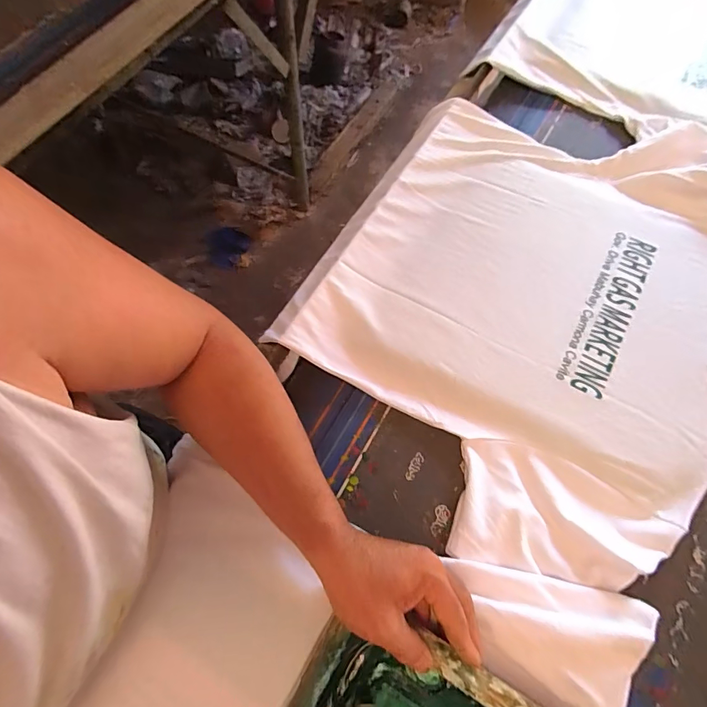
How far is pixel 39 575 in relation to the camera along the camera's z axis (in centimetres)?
24.0

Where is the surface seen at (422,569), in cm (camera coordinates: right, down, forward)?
(5.6, 17.8, 33.2)

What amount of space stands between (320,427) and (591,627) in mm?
326

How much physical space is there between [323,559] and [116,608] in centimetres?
16.9

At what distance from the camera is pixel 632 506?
0.44m

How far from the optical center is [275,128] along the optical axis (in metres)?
1.98

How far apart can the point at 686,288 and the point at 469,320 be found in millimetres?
291

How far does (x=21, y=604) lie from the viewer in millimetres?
235

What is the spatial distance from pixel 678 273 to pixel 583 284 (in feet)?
0.44

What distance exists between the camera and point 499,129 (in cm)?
68.8

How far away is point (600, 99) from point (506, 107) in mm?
154

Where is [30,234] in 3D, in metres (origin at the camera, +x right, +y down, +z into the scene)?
(-0.162, -0.059, 0.215)

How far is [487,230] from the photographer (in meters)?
0.60

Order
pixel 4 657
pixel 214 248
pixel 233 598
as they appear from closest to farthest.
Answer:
1. pixel 4 657
2. pixel 233 598
3. pixel 214 248

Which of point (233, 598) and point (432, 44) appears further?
point (432, 44)

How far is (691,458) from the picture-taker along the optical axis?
0.46 metres

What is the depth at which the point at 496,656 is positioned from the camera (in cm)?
38.0

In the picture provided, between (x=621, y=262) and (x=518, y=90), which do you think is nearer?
(x=621, y=262)

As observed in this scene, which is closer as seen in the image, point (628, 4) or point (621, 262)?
point (621, 262)

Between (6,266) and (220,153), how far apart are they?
187.6 centimetres

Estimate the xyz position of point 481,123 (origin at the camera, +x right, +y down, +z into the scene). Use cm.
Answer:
(20.3, -35.9, 69.1)

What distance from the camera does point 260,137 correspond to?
199.5cm

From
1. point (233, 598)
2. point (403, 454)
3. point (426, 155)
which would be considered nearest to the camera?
point (233, 598)
